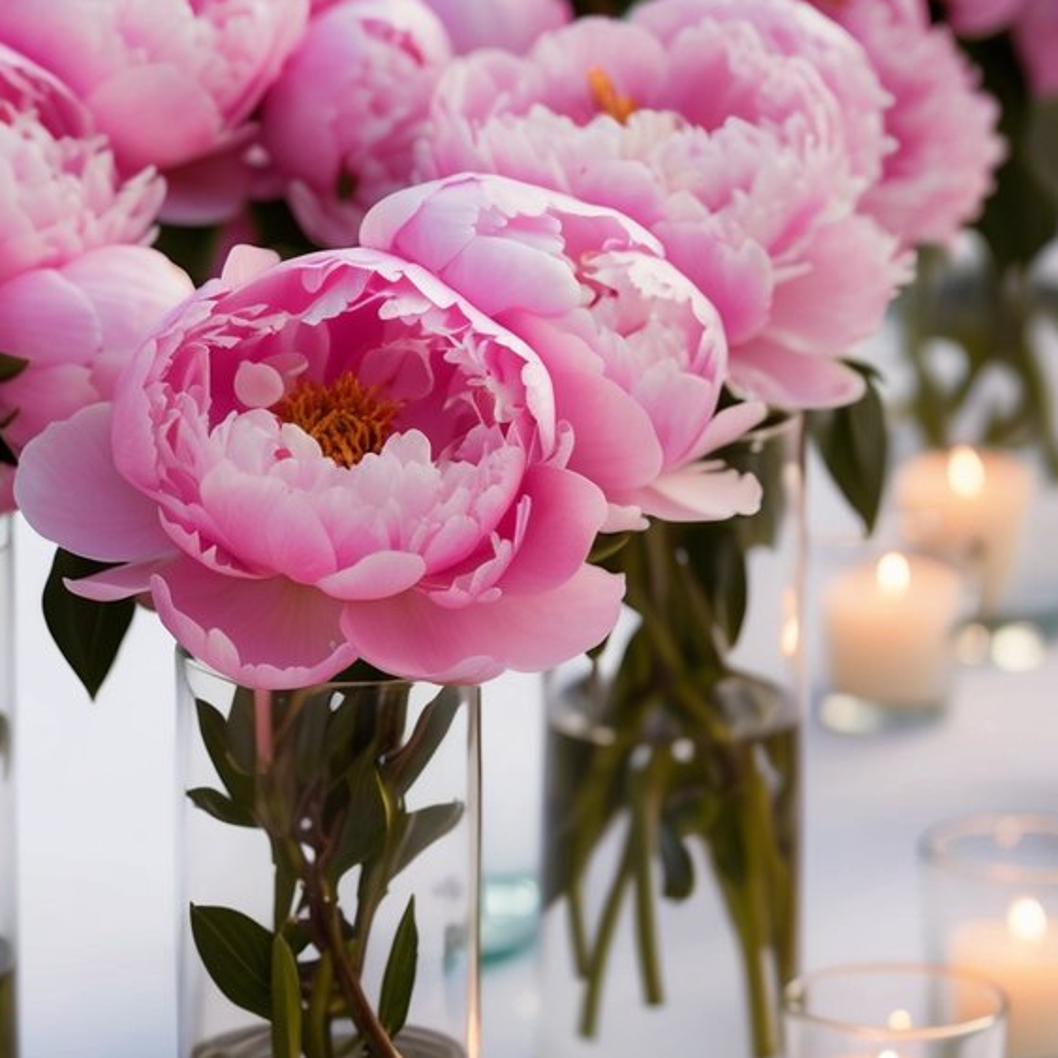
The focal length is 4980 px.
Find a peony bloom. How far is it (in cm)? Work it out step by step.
Position in the image: (333, 483)
Edges: (40, 433), (592, 538)
Size in pixels = √((592 − 40)² + (538 − 433)²) = 562 px
Real size ≈ 14.6 cm
Distance from the camera = focal length × real size / size in pixels = 4980 × 14.6 / 562 = 129.4 cm
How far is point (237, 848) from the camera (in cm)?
136.0
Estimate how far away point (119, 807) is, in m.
1.96
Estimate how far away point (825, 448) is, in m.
1.72
